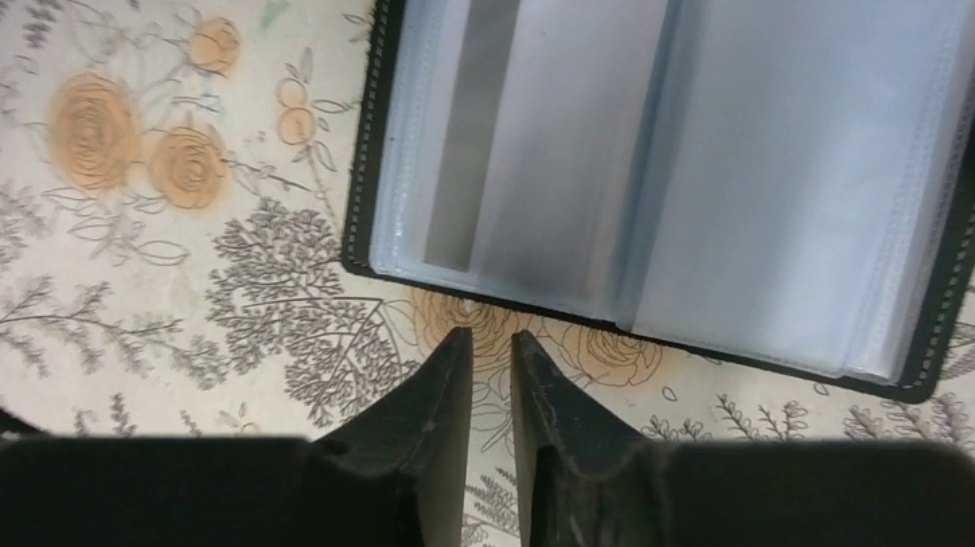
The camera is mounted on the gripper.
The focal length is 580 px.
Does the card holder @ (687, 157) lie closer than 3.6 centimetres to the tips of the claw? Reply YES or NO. NO
